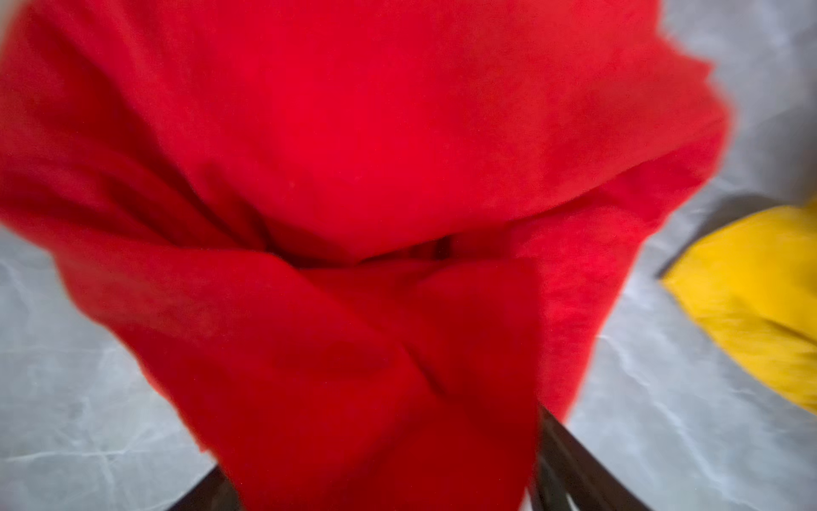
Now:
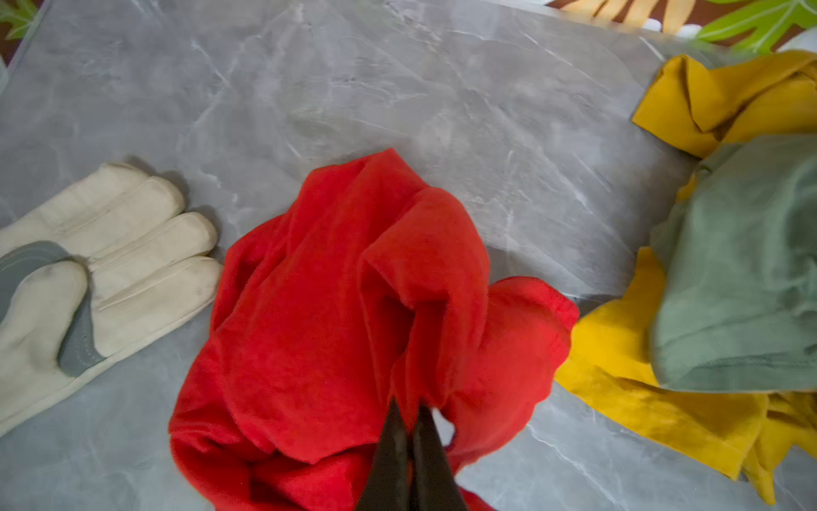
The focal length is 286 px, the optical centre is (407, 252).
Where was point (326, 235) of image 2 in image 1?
out of view
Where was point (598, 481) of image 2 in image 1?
[695, 446]
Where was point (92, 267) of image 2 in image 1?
out of view
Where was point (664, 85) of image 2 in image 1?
out of view
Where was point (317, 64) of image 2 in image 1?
out of view
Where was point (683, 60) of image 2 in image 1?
out of view
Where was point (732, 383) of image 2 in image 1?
out of view
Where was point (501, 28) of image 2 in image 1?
out of view
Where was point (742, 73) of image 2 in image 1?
out of view
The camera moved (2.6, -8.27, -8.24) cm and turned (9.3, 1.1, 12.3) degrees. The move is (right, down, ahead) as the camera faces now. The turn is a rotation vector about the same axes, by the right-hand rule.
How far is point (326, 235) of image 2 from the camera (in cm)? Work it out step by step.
Match in image 1: out of view, so can't triangulate
Depth by eye ≈ 21.0 cm
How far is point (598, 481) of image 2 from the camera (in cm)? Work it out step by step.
Match in image 1: (695, 446)
Lens distortion: small, but non-square pixels can throw off triangulation
Depth by eye ≈ 23.0 cm
